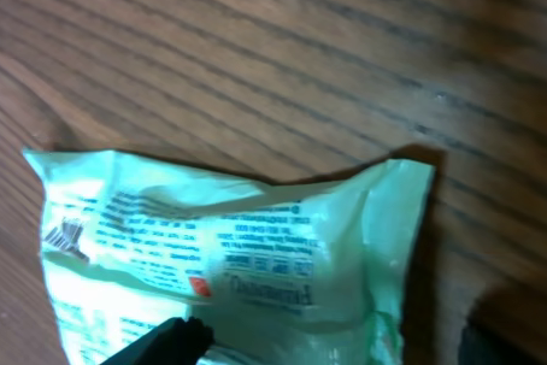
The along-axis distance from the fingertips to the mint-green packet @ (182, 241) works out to 1 centimeter.
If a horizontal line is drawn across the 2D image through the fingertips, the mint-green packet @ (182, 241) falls above it.
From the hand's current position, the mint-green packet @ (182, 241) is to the left.
